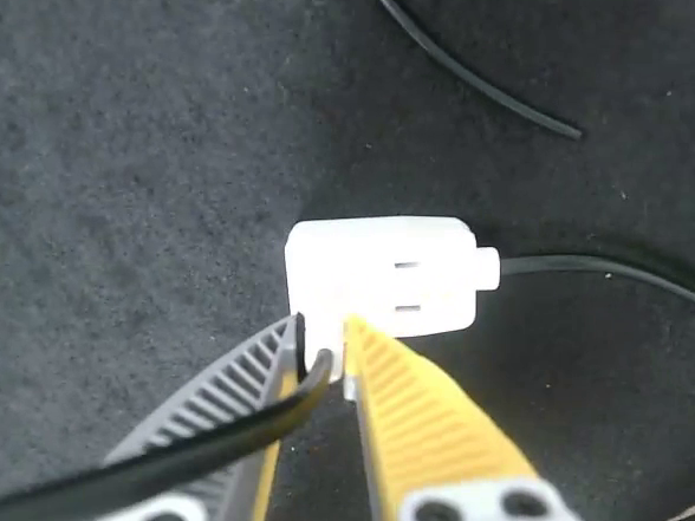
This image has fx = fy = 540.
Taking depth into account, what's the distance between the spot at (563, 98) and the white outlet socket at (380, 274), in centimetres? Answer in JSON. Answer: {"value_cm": 6.9}
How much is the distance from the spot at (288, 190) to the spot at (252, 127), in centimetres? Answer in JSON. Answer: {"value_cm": 2.0}
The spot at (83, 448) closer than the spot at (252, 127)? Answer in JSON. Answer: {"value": false}
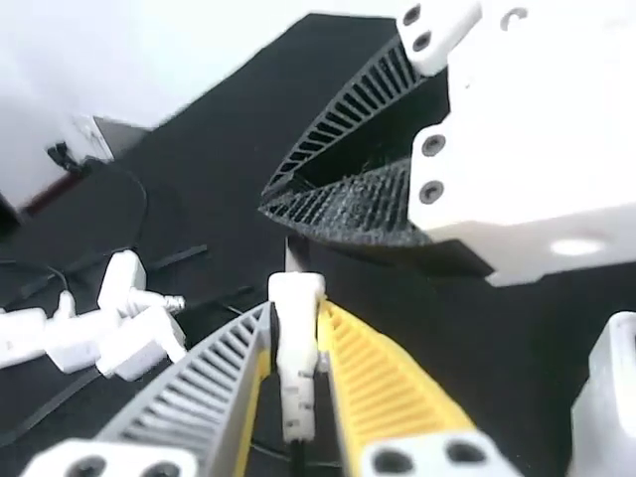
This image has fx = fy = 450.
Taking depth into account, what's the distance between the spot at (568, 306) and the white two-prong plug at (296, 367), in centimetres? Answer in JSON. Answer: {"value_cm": 24.9}
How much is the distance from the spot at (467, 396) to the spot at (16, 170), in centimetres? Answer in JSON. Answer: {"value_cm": 143.2}
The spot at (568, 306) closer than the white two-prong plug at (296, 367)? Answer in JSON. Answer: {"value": false}
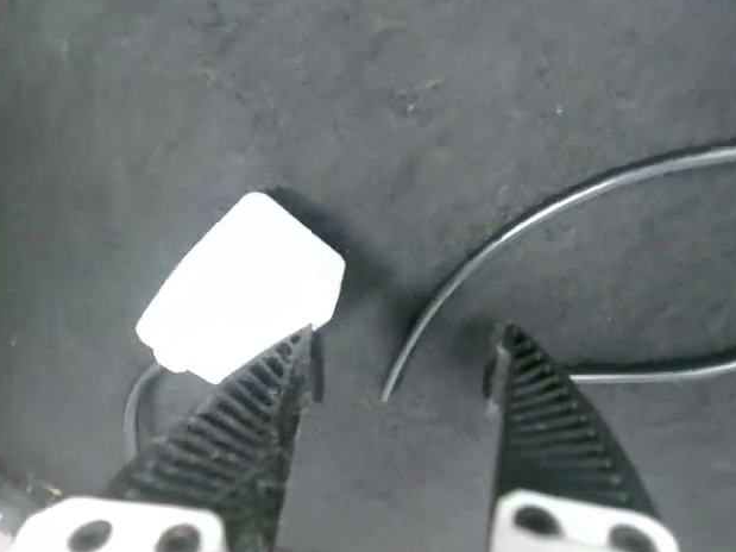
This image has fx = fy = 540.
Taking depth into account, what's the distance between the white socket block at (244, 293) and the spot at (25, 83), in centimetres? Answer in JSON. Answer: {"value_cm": 6.7}
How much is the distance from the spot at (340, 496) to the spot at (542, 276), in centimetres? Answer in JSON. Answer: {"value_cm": 11.3}
